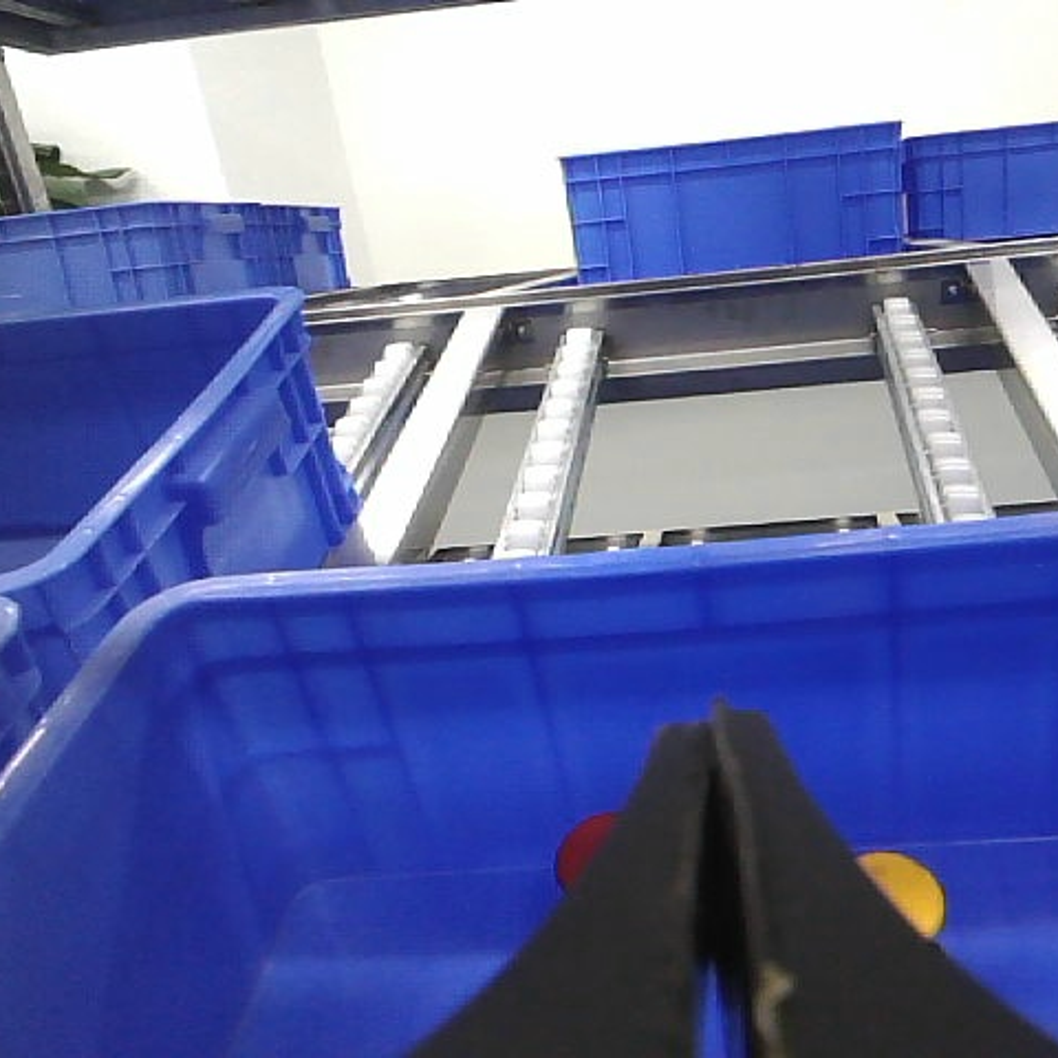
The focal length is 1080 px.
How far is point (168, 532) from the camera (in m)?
0.525
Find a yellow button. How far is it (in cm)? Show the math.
Location: (907, 882)
Opposite edges: (879, 851), (942, 921)
Span in pixels = √((942 − 879)² + (921 − 851)²) = 94 px
True span ≈ 3.1 cm
Depth = focal length × true span / span in pixels = 1080 × 3.1 / 94 = 35.6 cm
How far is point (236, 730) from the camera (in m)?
0.440
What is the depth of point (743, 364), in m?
1.080
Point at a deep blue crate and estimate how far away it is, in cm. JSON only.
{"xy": [285, 816], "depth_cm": 46.8}
